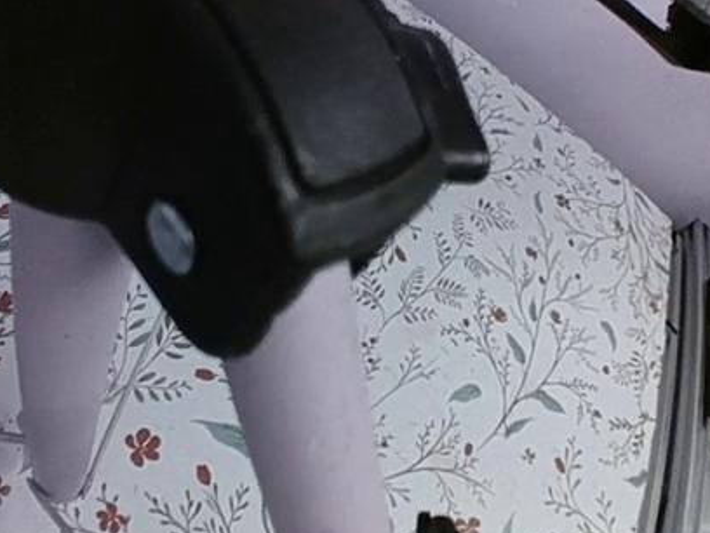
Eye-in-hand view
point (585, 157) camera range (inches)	23.3
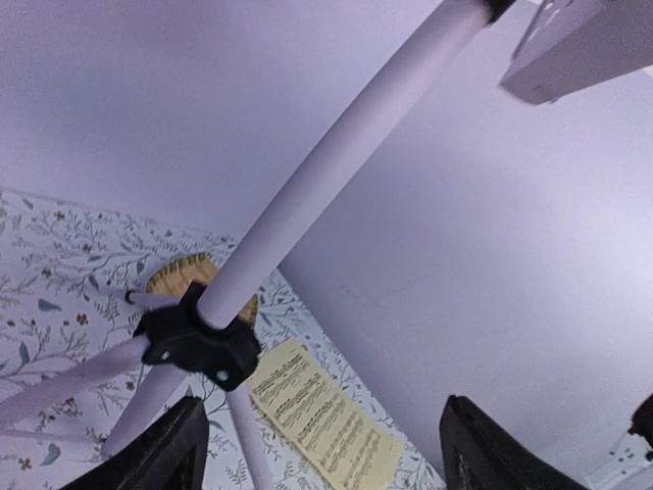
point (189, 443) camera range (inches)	3.1
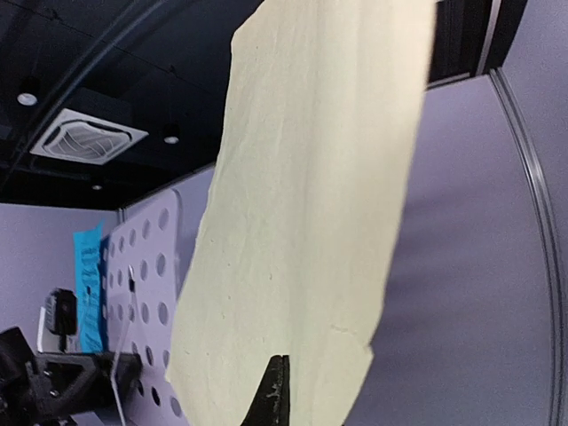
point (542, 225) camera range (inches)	17.8
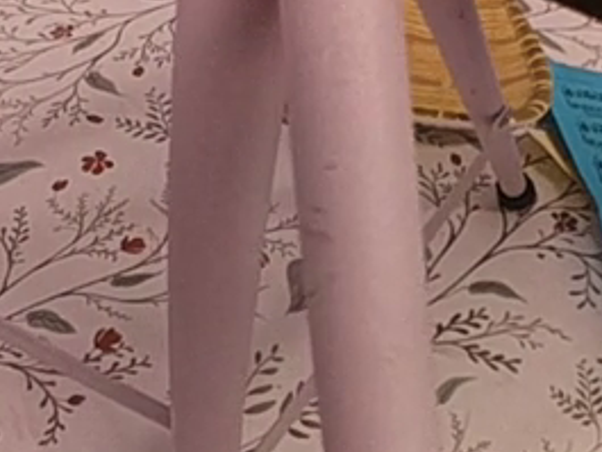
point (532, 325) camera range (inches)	13.3
